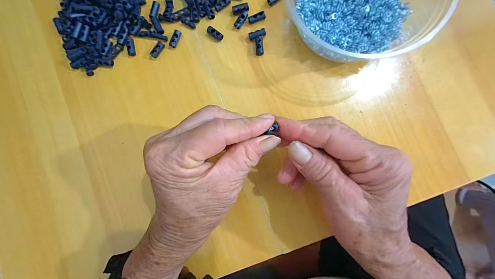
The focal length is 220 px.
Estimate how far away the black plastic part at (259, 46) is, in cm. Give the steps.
Opposite edges: (258, 36), (260, 56)
Real span ≈ 2.1 cm
Apparent span = sqrt((260 - 258)^2 + (56 - 36)^2) = 20 px
Depth = focal length * real span / apparent span = 220 * 2.1 / 20 = 23.1 cm
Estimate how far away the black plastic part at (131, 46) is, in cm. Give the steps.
Opposite edges: (129, 37), (132, 56)
Real span ≈ 2.2 cm
Apparent span = sqrt((132 - 129)^2 + (56 - 37)^2) = 19 px
Depth = focal length * real span / apparent span = 220 * 2.2 / 19 = 25.5 cm
